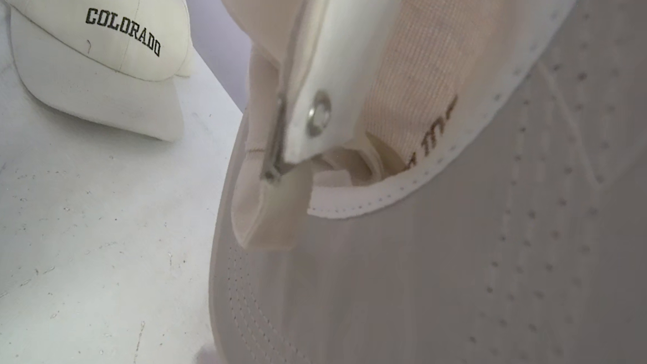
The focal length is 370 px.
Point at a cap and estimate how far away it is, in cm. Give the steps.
Position in the image: (100, 26)
Opposite edges: (13, 53), (189, 21)
Size in pixels = sqrt((189 - 13)**2 + (53 - 21)**2) = 179 px
Physical size ~ 18.6 cm
Depth = focal length * physical size / size in pixels = 370 * 18.6 / 179 = 38.4 cm
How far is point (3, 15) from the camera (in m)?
0.36
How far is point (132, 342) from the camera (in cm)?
27.9
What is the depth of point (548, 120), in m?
0.06
